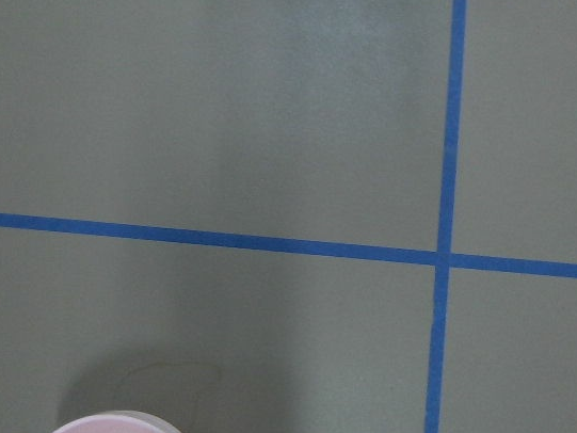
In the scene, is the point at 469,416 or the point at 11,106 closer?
the point at 469,416

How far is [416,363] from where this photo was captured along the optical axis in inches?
13.44

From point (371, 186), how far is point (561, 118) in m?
0.142

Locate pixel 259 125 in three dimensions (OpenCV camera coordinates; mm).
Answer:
(-21, -65, 355)

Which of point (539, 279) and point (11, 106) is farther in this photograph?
point (11, 106)

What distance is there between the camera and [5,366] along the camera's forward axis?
35.7cm

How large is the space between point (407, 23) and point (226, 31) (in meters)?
0.130

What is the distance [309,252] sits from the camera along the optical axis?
1.144ft

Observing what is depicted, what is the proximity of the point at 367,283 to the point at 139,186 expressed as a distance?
178mm

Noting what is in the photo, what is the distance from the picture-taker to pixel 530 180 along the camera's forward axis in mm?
343

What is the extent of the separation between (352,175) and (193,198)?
115 millimetres

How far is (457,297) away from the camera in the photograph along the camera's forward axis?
0.342m

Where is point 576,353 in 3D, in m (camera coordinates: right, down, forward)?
(0.201, 0.096, 0.336)

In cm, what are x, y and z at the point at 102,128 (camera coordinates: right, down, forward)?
(-13.4, -6.4, 36.1)

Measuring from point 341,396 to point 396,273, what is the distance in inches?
3.73

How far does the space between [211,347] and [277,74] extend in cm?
20.1

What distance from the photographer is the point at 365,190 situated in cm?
34.9

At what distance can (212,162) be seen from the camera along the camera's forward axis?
35.6 cm

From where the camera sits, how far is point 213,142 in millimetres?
356

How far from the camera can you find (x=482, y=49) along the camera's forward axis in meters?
0.349

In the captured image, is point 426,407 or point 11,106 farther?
point 11,106
